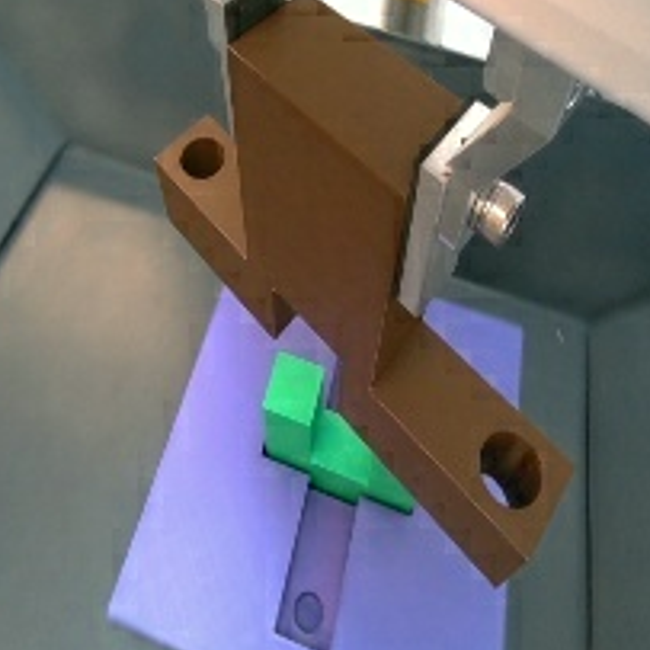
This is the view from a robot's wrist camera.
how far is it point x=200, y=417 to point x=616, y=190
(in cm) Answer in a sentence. The straight-line distance between point x=200, y=417 and point x=616, y=190 is 33.9 cm.
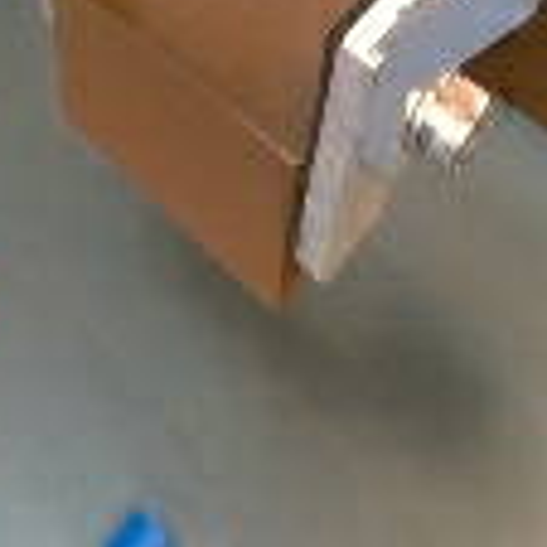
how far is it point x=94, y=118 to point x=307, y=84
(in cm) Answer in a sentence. The straight-line distance between point x=94, y=118 and point x=307, y=84 is 5.3 cm.
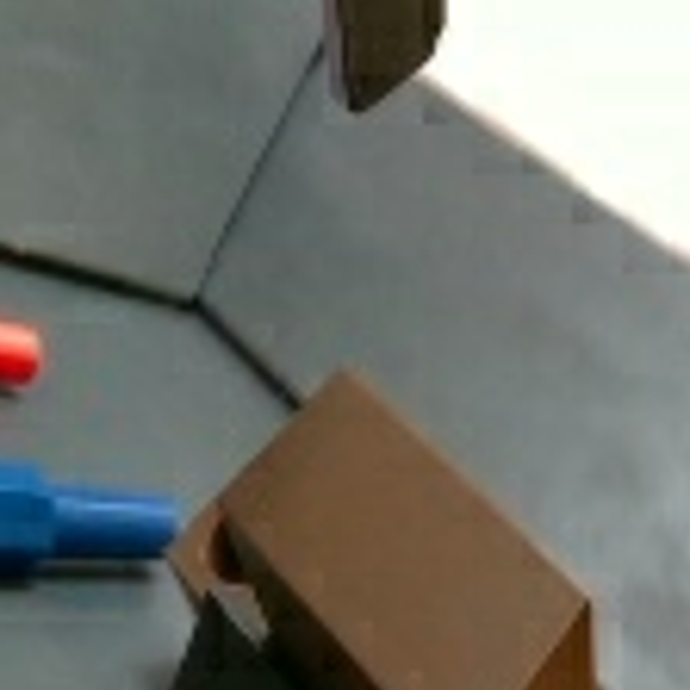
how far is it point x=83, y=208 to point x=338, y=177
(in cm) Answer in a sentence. The straight-line distance between point x=83, y=208 and point x=338, y=177 is 15.2 cm.
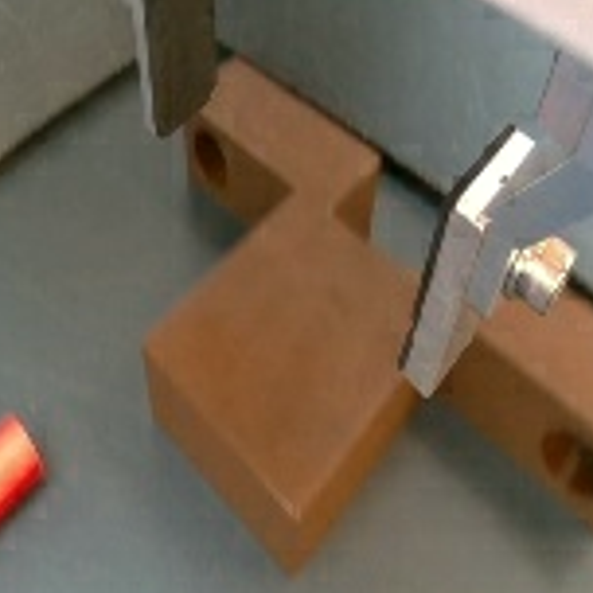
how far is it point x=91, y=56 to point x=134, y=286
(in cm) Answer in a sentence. The straight-line distance between point x=91, y=56 and point x=134, y=286 is 10.0 cm.
